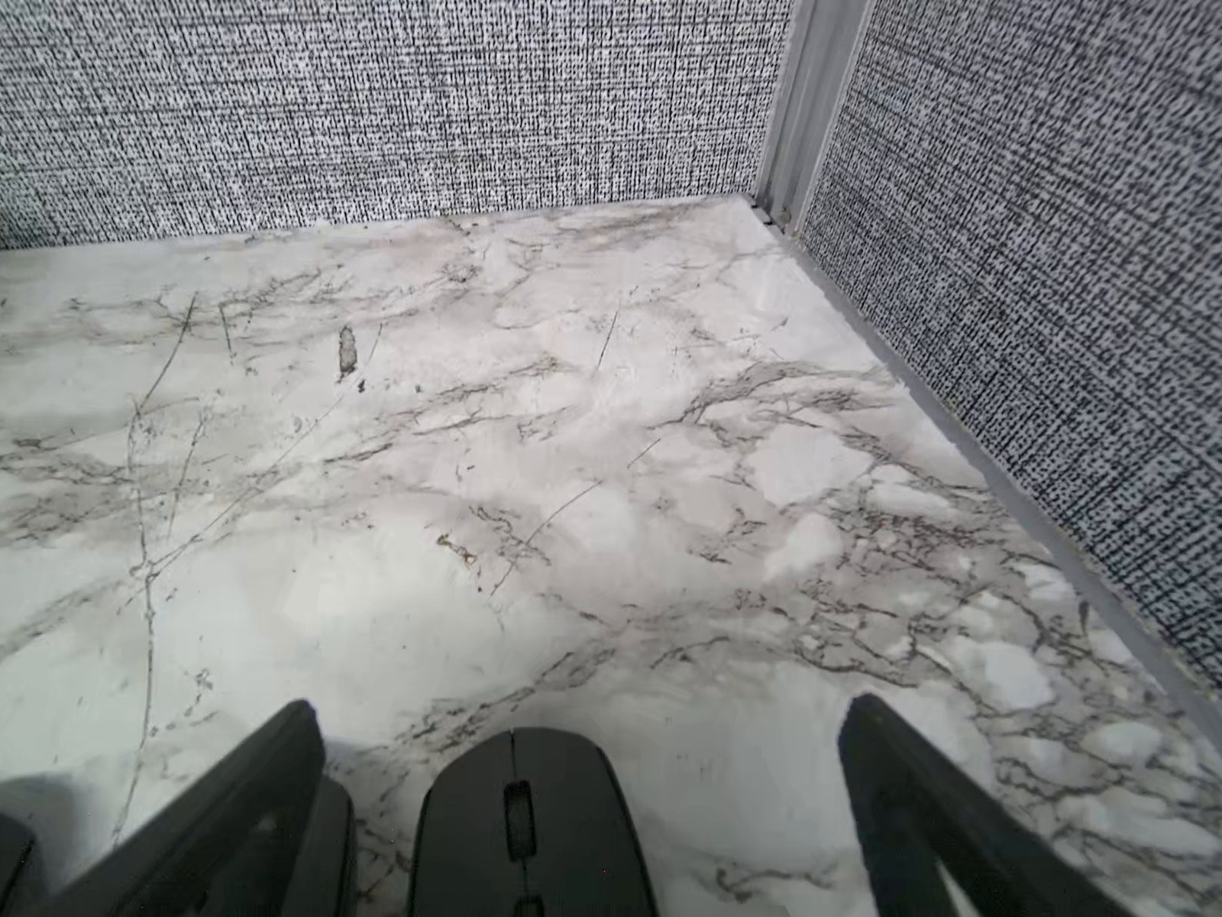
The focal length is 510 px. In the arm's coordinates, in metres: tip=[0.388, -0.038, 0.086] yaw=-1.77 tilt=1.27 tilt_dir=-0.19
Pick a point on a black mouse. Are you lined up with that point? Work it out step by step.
Black mouse: at (525, 832)
Spot straight below the gripper: (574, 813)
Offset right in the picture ≈ -0.013 m
Offset up in the picture ≈ -0.004 m
Picture right, in the arm's axes = (cos(yaw), sin(yaw)) = (cos(-1.77), sin(-1.77)) = (-0.198, -0.980)
Picture up, in the arm's axes = (-sin(yaw), cos(yaw)) = (0.980, -0.198)
Move = offset right × picture right + offset up × picture up = -0.013 × (-0.198, -0.980) + (-0.004) × (0.980, -0.198) = (-0.001, 0.014) m
Target = tip + move = (0.388, -0.038) + (-0.001, 0.014) = (0.387, -0.024) m
Length of the move = √((-0.001)² + 0.014²) = 0.014 m
Lined up (within 0.02 m)? 0.014 < 0.02, so yes
